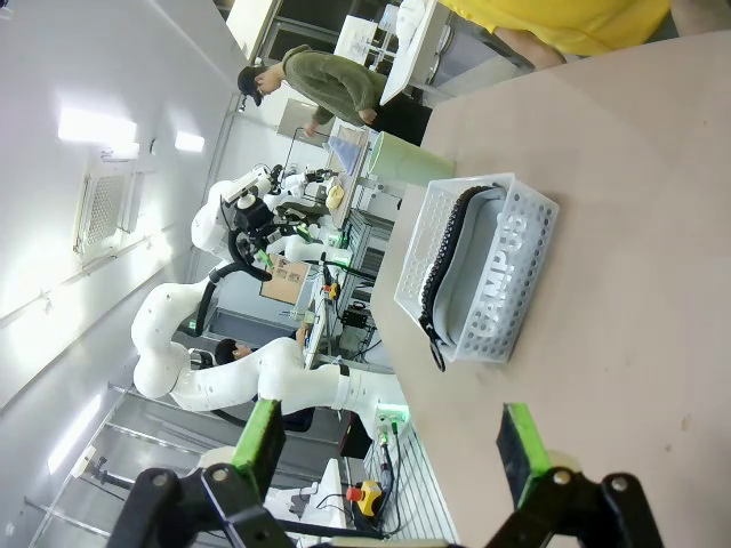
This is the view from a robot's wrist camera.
Input: Tell me the distance from the viewpoint to the spot at pixel (194, 195). A rough figure will do. Reply in plain English.
Output: Along the camera's viewing axis, the spot at pixel (194, 195) is 431 cm out.
Input: How far is the cup @ (406, 154) away from the basket @ (503, 320)? A rough figure will do. Reply in plain English.
Output: The segment joining the cup @ (406, 154) and the basket @ (503, 320) has a length of 42 cm.
Input: What distance is there between the spot at pixel (194, 195) and the spot at pixel (507, 249)? A rough figure will do. Reply in plain English.
Output: The distance separating the spot at pixel (194, 195) and the spot at pixel (507, 249) is roughly 452 cm.
Input: Estimate depth: the spot at pixel (176, 56). A rough figure will do. Reply in plain English.
Output: Judging by eye, the spot at pixel (176, 56) is 272 cm from the camera.
Input: How far into the scene is the spot at pixel (507, 249), counting from the camera? A rough figure will do. Reply in plain English.
Output: The spot at pixel (507, 249) has a depth from the camera of 41 cm.
Input: Estimate the camera's range to the spot at pixel (492, 291). A rough figure will do. Reply in plain English.
Output: The spot at pixel (492, 291) sits 42 cm from the camera.
